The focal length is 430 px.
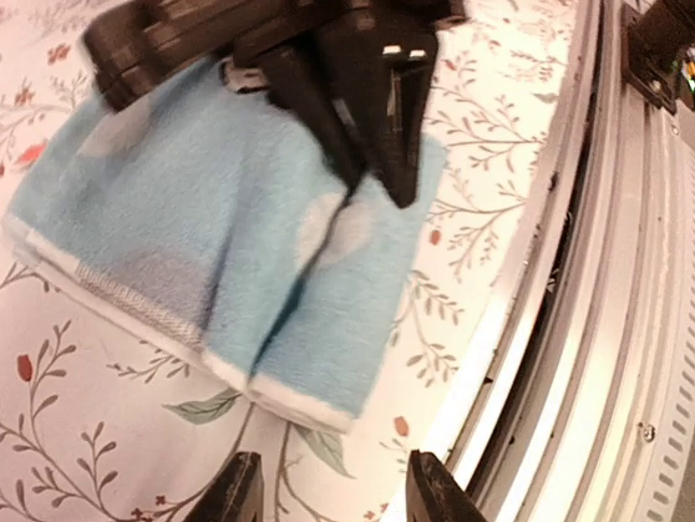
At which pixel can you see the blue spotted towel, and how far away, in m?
[219,212], 0.161 m

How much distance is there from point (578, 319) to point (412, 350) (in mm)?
98

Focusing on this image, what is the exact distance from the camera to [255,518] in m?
0.090

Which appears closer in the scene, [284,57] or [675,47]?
[284,57]

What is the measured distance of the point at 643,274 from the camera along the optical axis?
0.733 ft

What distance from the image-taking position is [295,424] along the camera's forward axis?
153mm

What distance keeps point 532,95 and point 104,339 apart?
290 mm

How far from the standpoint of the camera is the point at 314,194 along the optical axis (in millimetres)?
164

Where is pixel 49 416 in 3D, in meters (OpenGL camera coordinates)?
(-0.116, -0.062, -0.130)

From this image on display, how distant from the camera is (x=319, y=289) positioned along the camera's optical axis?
149mm

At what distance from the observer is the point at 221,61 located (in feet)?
0.590

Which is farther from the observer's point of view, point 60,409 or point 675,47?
point 675,47

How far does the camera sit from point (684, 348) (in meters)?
0.210

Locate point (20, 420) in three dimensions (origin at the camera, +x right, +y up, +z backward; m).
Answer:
(-0.129, -0.064, -0.126)

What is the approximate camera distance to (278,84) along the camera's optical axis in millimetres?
155

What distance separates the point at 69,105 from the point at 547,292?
0.894 ft

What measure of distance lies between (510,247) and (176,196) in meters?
0.160

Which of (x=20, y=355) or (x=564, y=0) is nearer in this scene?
(x=20, y=355)
